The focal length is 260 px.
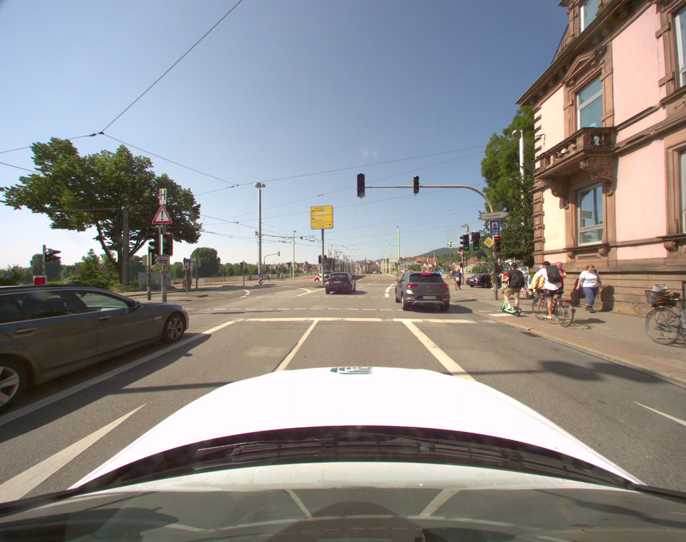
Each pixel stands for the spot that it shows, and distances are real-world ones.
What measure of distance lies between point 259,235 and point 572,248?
30388 mm

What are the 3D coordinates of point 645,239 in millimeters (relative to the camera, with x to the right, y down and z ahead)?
(9185, -915, 7932)

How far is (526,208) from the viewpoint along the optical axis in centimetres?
1741

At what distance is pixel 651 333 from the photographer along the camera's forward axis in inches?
232

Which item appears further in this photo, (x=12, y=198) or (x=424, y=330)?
(x=12, y=198)

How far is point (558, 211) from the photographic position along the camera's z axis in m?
11.4

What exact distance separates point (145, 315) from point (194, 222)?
29152mm

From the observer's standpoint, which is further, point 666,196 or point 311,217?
point 311,217

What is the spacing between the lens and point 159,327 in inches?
212

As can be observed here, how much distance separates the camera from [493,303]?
38.1 ft

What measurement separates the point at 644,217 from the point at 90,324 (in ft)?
46.0

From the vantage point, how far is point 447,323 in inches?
293

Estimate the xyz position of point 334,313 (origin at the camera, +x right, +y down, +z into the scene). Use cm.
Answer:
(-50, 157, 932)

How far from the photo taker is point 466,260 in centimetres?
3192

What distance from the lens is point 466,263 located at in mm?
31950

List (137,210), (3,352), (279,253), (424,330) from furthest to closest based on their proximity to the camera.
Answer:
(279,253) > (137,210) > (424,330) > (3,352)

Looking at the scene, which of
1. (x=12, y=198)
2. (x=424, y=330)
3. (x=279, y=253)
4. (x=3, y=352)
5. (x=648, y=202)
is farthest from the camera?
(x=279, y=253)

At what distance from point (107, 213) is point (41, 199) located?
4.55 meters

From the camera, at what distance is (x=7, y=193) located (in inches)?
767

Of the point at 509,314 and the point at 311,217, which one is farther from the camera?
the point at 311,217

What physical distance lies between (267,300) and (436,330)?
10.0m

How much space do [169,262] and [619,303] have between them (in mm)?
16226

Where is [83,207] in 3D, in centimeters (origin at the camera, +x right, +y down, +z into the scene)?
(-2259, -523, 2195)
